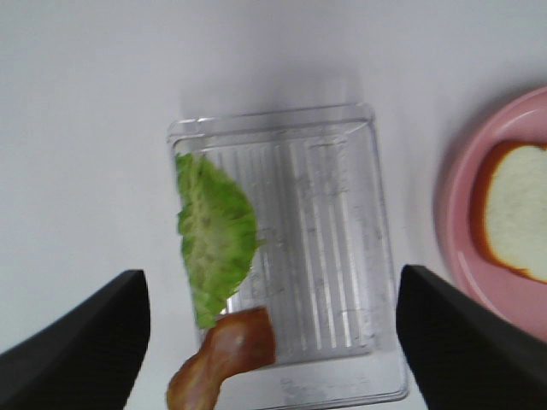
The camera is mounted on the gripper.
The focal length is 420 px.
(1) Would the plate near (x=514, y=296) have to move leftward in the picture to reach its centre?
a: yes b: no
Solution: a
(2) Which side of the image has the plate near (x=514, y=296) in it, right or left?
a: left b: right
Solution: b
